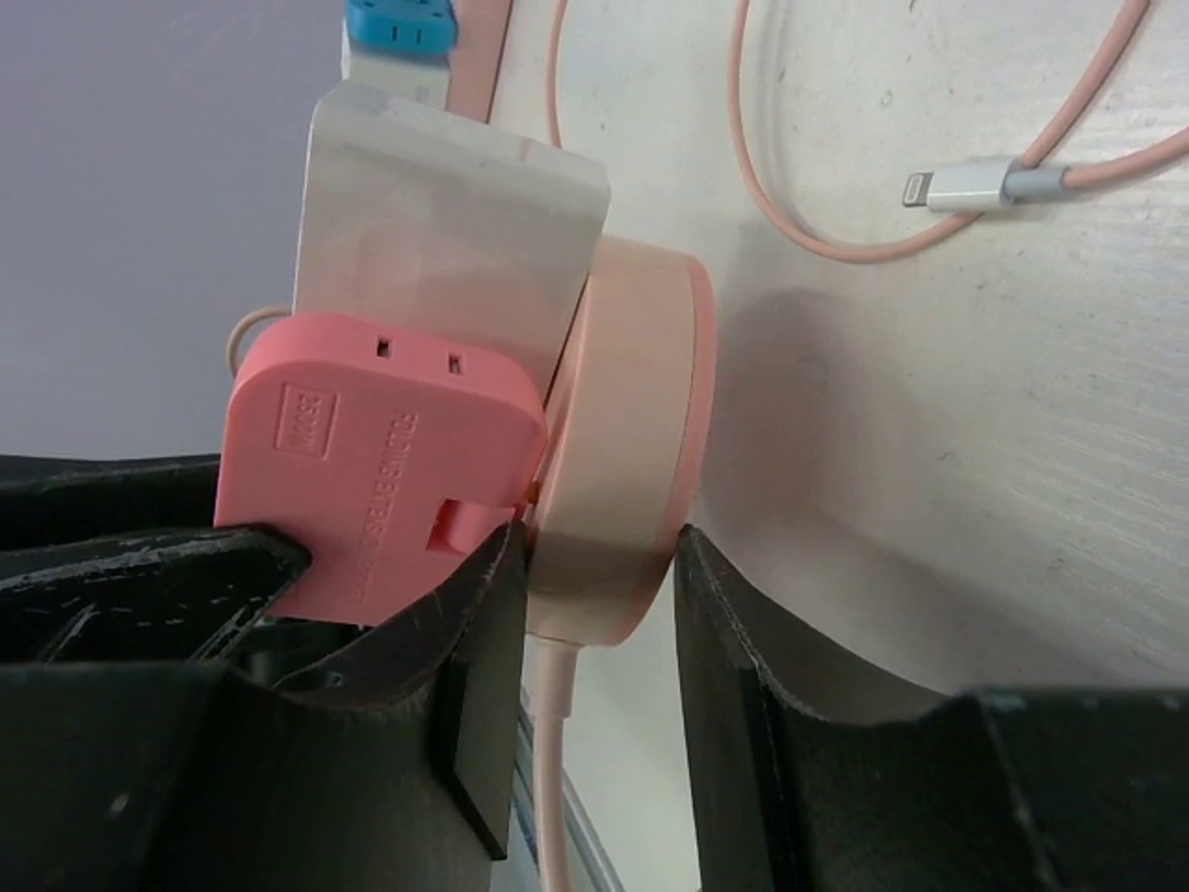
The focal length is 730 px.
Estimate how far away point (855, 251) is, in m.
0.169
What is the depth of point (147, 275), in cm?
60.4
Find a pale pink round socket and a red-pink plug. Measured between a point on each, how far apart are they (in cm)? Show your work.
Pale pink round socket: pixel (628, 419), depth ≈ 13.7 cm
Red-pink plug: pixel (379, 465), depth ≈ 13.3 cm
Offset across the image ≈ 4.6 cm
Depth offset = 13.7 − 13.3 = 0.4 cm
Distance = √(offset across the image² + depth offset²) = √(4.6² + 0.4²) = 4.6 cm
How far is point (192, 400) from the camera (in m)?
0.652
